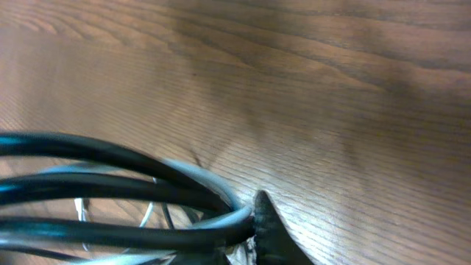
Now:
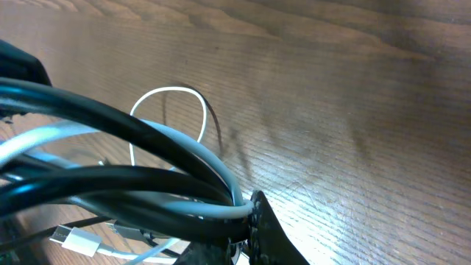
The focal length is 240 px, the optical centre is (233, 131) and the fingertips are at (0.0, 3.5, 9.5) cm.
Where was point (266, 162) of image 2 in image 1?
[242, 183]
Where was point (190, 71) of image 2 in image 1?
[168, 95]
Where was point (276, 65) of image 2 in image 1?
[249, 92]
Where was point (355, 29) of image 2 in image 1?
[318, 61]
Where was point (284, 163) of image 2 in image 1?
[259, 184]
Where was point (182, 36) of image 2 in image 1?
[161, 62]
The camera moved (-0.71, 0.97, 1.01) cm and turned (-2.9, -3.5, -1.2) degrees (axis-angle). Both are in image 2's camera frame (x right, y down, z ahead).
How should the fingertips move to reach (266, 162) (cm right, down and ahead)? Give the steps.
Match in image 1: (242, 183)
Lens distortion: small
With the camera's turn undone = (242, 183) rotated by (2.9, 3.5, 1.2) degrees = (256, 171)
Shift in x = 256 - 266 = -10 px
Pixels from centre = 256 - 233 = 23 px
Depth = (focal length * move right - pixels from centre * move ahead) / shift = (240 * (-0.71) - 23 * 1.01) / (-10) = (-170.4 - 23.23) / (-10) = -193.63 / (-10) = 19.4 cm
Right of the camera = (x - centre x) * depth / focal length = (266 - 233) * 19.4 / 240 = 2.7 cm
Down from the camera = (y - centre y) * depth / focal length = (162 - 131) * 19.4 / 240 = 2.5 cm
From the fingertips = (right, down, depth) - fingertips = (2.7, 2.5, 19.4) - (0.0, 3.5, 9.5) = (2.7, -1.0, 9.9) cm
If I closed now, would that point be between the fingertips? no
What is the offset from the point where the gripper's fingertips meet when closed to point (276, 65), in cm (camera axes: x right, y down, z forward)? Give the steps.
Match in image 1: (249, 92)
Lens distortion: small
With the camera's turn undone = (249, 92) rotated by (2.9, 3.5, 1.2) degrees = (265, 80)
Shift in y = 80 - 65 = 15 px
Pixels from centre = 80 - 131 = -51 px
Depth = (focal length * move down - pixels from centre * move ahead) / shift = (240 * 0.97 - (-51) * 1.01) / 15 = (232.8 - (-51.51)) / 15 = 284.31 / 15 = 19.0 cm
Right of the camera = (x - centre x) * depth / focal length = (276 - 233) * 19.0 / 240 = 3.4 cm
Down from the camera = (y - centre y) * depth / focal length = (65 - 131) * 19.0 / 240 = -5.2 cm
From the fingertips = (right, down, depth) - fingertips = (3.4, -5.2, 19.0) - (0.0, 3.5, 9.5) = (3.4, -8.7, 9.5) cm
If I closed now, would that point be between the fingertips? no
